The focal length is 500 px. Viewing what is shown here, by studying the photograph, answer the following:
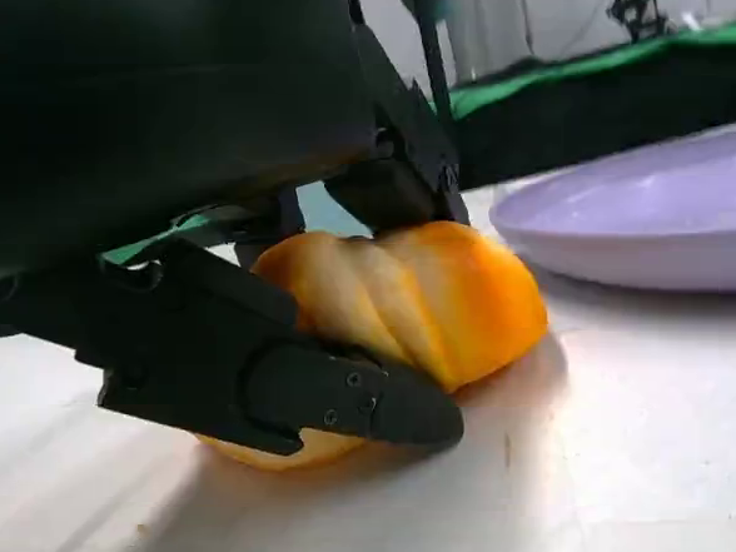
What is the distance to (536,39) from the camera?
1.763m

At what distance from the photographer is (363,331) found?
114mm

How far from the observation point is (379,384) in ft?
0.343

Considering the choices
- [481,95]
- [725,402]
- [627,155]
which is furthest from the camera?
[481,95]

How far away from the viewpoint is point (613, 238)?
0.489 ft

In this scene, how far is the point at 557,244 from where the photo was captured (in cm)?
17.0

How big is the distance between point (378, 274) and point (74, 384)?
0.200 m

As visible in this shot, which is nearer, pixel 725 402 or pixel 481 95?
pixel 725 402

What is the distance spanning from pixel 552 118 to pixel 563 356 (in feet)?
2.245

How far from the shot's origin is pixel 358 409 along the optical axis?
10.2cm

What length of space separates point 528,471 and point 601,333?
0.215ft

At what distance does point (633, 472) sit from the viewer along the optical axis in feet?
0.305

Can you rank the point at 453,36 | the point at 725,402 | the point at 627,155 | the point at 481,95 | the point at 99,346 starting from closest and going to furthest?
the point at 99,346 → the point at 725,402 → the point at 627,155 → the point at 481,95 → the point at 453,36

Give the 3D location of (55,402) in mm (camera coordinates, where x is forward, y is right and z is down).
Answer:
(227, -143, 58)

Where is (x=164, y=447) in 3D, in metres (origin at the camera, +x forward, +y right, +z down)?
(0.157, -0.064, 0.055)

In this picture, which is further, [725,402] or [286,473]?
[286,473]

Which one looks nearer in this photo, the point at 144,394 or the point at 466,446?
the point at 144,394

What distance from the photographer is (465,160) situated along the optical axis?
0.808 meters

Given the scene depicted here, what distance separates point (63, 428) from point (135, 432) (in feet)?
0.144

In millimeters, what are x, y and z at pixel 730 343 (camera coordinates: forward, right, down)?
(125, 96, 18)

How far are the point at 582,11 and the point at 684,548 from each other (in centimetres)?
197.4

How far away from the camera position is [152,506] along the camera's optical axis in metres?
0.128

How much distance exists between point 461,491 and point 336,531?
2.7cm
